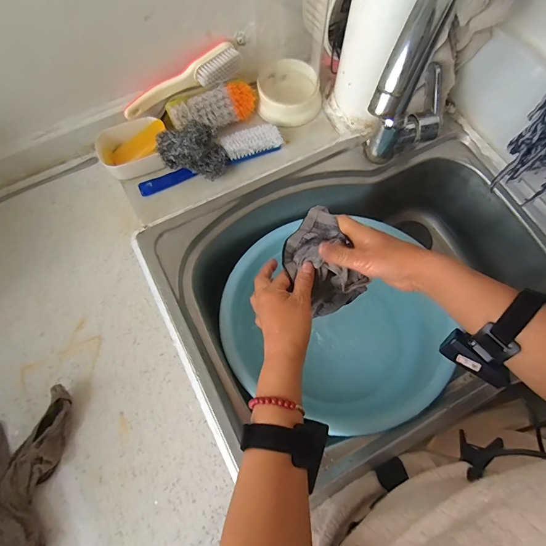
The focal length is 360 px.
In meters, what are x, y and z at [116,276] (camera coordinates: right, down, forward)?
(-0.223, 0.005, 0.507)

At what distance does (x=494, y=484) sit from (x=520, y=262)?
1.519 feet

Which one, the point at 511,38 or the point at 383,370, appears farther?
the point at 383,370

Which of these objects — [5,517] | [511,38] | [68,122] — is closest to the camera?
[5,517]

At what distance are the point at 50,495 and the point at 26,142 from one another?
0.48m

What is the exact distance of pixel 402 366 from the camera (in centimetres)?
60.2

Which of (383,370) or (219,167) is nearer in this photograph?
(219,167)

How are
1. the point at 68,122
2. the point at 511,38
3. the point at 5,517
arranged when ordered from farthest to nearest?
the point at 68,122 > the point at 511,38 > the point at 5,517

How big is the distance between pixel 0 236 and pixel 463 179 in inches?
28.98

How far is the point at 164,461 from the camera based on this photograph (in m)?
0.43

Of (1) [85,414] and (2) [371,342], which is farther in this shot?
(2) [371,342]

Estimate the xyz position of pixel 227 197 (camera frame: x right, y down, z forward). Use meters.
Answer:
(-0.069, -0.114, 0.539)

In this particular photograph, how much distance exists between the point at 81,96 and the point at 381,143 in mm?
453

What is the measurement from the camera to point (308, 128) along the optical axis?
0.59 m

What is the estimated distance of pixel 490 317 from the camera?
0.35m

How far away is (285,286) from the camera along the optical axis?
42.1cm

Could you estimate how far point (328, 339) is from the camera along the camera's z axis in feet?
2.02

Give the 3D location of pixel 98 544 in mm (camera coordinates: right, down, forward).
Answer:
(-197, 307, 402)

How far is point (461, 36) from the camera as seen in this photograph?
498 millimetres

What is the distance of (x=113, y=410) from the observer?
0.45m

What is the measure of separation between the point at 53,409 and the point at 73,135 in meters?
0.40

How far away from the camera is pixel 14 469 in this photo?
401 millimetres

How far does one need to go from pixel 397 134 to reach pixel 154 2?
0.37 m
